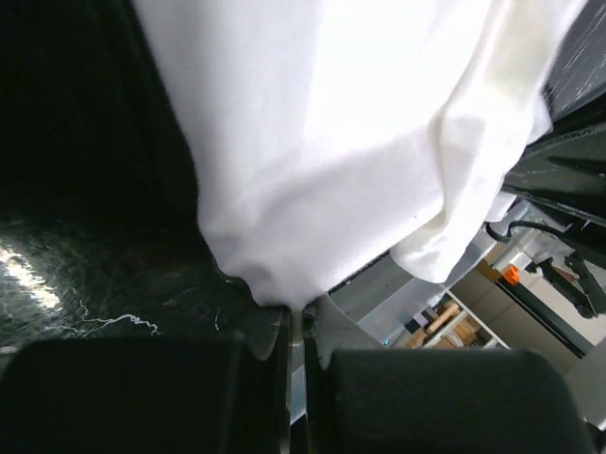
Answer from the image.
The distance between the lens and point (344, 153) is 5 inches.
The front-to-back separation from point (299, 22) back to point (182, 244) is 1 inch.
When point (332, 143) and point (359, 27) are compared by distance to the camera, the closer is point (359, 27).
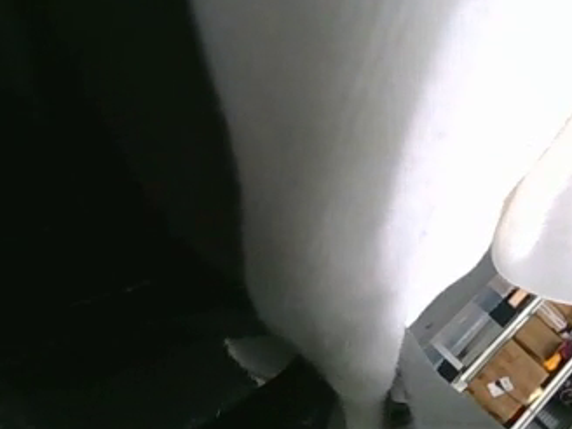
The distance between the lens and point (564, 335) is 143 inches.
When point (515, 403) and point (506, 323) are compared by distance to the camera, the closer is point (506, 323).
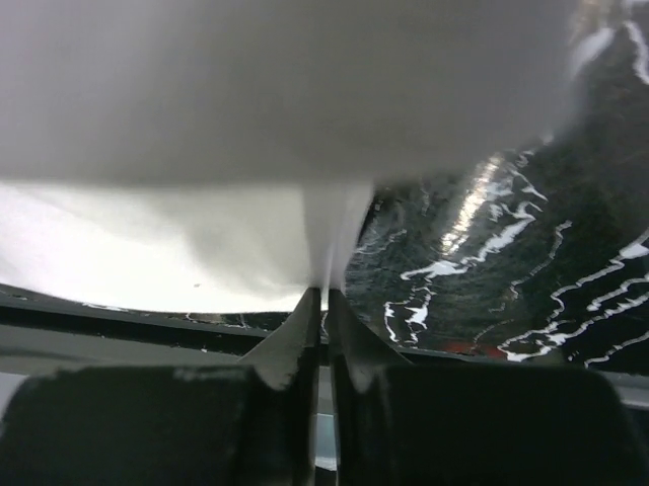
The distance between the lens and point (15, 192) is 5 inches.
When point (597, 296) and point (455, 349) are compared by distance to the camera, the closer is point (597, 296).
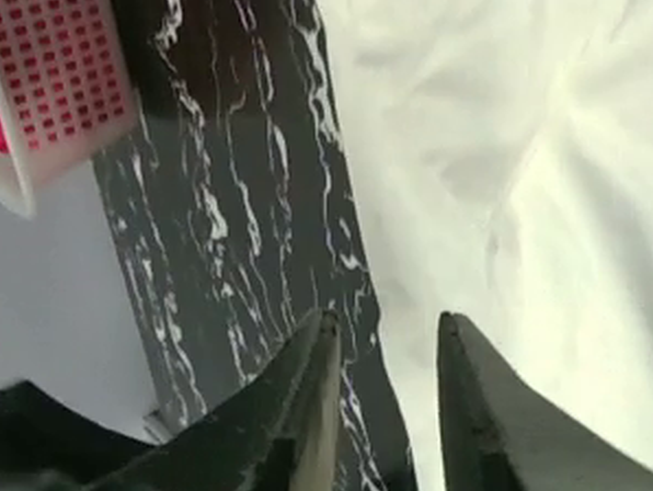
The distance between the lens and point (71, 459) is 14 inches.
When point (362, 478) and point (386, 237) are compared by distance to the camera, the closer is point (386, 237).
